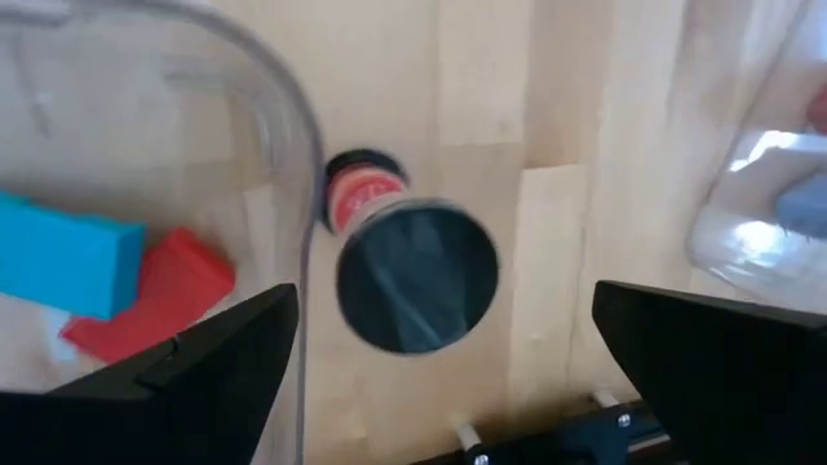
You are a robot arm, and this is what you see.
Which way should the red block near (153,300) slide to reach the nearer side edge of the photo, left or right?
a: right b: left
b
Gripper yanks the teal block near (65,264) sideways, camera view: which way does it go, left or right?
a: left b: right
b
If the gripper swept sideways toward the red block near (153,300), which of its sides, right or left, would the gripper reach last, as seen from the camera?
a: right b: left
b
